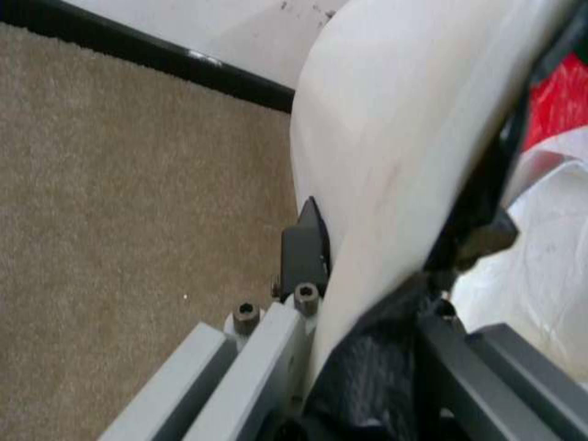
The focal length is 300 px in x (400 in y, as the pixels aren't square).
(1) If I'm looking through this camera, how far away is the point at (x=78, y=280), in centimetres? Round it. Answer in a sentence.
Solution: Looking through the camera, the point at (x=78, y=280) is about 37 centimetres away.
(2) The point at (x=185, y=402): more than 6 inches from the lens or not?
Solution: no
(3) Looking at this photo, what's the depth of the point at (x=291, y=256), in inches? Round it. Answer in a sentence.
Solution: The estimated depth of the point at (x=291, y=256) from the camera is 4 inches.
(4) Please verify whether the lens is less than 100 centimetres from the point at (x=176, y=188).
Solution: yes
